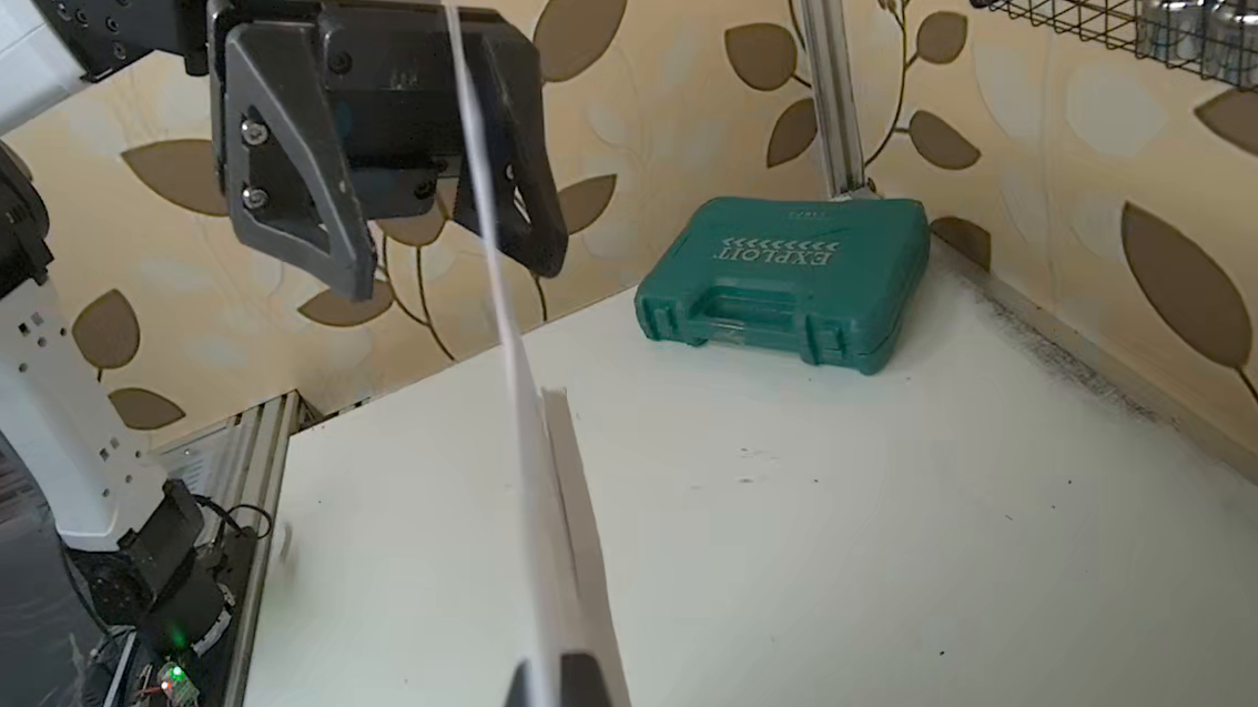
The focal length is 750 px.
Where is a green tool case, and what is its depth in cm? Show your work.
Position in the image: (793, 276)
Opposite edges: (666, 252), (913, 290)
Apparent size = √((913 − 666)² + (290 − 252)²) = 250 px
Real size ≈ 24.0 cm
Distance = focal length × real size / apparent size = 750 × 24.0 / 250 = 72.0 cm
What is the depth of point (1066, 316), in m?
0.592
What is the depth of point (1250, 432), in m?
0.471
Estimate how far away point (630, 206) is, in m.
0.928
